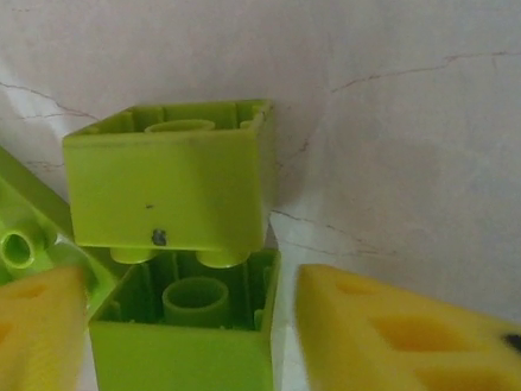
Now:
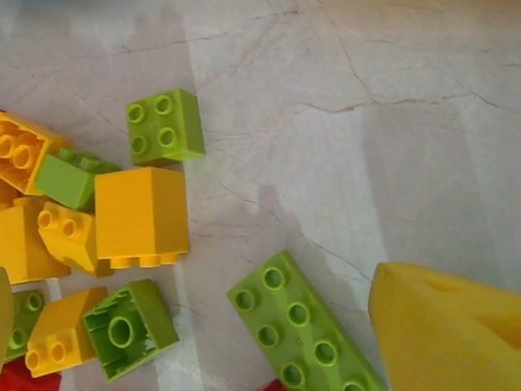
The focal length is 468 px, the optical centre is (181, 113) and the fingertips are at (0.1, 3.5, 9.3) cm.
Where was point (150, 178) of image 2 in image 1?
out of view
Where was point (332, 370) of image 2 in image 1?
[33, 268]
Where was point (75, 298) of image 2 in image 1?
out of view
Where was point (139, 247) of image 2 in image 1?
out of view
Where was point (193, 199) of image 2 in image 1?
out of view
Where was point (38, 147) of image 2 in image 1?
out of view
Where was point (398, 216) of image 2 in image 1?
out of view
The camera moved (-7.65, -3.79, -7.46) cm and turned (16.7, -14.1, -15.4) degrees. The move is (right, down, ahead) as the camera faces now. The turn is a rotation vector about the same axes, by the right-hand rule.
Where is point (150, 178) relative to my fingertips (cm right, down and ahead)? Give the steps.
Same point in image 1: out of view, so can't triangulate
Depth by eye ≈ 20.5 cm
Right of the camera = (x − centre x) × depth / focal length = (150 − 181) × 20.5 / 468 = -1.4 cm
Down from the camera = (y − centre y) × depth / focal length = (178 − 113) × 20.5 / 468 = 2.8 cm
Offset = (right, down, depth) − fingertips = (-1.4, 2.8, 20.5) − (0.1, 3.5, 9.3) = (-1.5, -0.7, 11.2) cm
Would closing now pinch that exact spot? no
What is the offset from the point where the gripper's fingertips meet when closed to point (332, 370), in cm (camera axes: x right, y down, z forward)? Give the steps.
Same point in image 1: (33, 268)
Lens distortion: small
Corrected for the turn = (33, 268) rotated by (-16.7, 14.1, 15.4) degrees = (84, 388)
Disparity in x = 84 − 332 = -248 px
Pixels from centre = 84 − 181 = -97 px
Depth = (focal length × move right − pixels from centre × move ahead) / disparity = (468 × (-7.65) − (-97) × (-7.46)) / (-248) = (-3580.2 − 723.62) / (-248) = -4303.82 / (-248) = 17.4 cm
Right of the camera = (x − centre x) × depth / focal length = (332 − 181) × 17.4 / 468 = 5.6 cm
Down from the camera = (y − centre y) × depth / focal length = (370 − 113) × 17.4 / 468 = 9.6 cm
Offset = (right, down, depth) − fingertips = (5.6, 9.6, 17.4) − (0.1, 3.5, 9.3) = (5.5, 6.1, 8.1) cm
Would closing now pinch that exact spot? no
